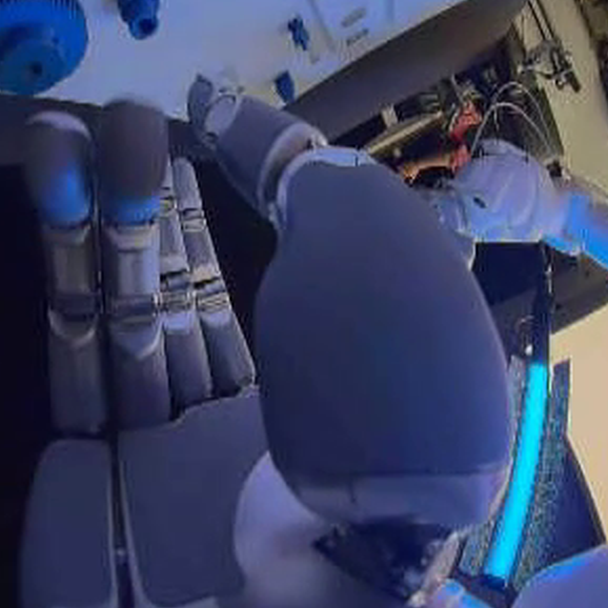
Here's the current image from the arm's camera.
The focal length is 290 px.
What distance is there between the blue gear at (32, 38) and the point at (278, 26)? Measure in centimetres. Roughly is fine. 17 centimeters
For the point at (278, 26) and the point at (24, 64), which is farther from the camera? the point at (278, 26)
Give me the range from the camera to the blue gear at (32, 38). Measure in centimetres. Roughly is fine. 6 centimeters
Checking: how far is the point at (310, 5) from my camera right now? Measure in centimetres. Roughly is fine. 16 centimeters
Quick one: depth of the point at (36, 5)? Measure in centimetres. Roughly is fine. 5 centimeters
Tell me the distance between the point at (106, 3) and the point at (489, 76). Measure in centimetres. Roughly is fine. 79 centimeters
